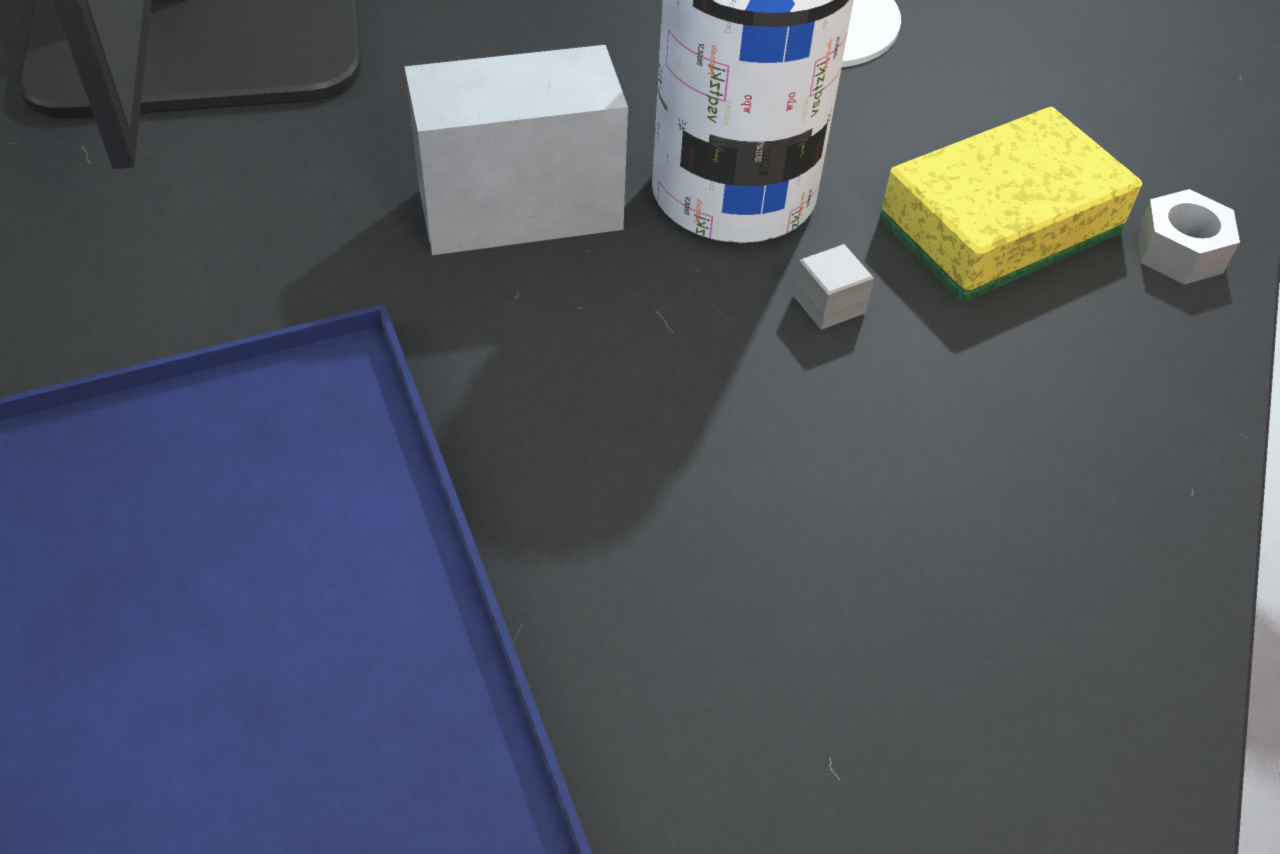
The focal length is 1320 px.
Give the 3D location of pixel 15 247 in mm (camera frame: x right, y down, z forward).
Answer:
(-286, -82, 602)

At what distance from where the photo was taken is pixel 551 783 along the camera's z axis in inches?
17.61

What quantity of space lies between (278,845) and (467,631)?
9.8 cm

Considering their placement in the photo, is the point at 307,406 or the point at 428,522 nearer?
the point at 428,522

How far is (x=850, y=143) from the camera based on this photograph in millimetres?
672

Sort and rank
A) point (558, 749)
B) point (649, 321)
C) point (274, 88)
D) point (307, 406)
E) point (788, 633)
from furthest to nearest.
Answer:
point (274, 88) → point (649, 321) → point (307, 406) → point (788, 633) → point (558, 749)

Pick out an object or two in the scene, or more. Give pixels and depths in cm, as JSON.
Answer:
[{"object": "block", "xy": [519, 147], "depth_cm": 57.3}, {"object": "cube", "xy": [832, 286], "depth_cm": 57.2}]

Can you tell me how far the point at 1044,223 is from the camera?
0.591 meters

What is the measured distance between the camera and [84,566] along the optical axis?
1.620 ft

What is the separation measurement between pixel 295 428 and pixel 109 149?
0.420ft

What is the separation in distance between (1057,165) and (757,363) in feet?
0.581

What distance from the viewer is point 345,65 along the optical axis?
0.680m

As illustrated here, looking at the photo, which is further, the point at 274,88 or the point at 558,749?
the point at 274,88

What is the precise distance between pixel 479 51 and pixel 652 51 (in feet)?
0.306

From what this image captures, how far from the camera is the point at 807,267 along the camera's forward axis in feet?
1.902

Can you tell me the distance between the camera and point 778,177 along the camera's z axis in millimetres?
587

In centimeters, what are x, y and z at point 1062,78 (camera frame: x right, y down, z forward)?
(22.9, -18.9, 71.3)

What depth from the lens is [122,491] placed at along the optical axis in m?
0.516
